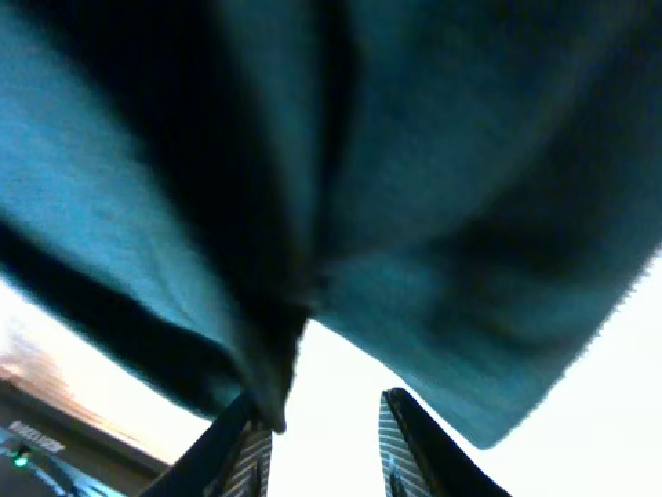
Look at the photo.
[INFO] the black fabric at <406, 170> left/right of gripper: Right
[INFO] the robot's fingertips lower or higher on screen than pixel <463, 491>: Higher
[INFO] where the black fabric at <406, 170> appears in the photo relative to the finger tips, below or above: Above
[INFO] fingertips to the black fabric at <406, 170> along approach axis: 3 cm
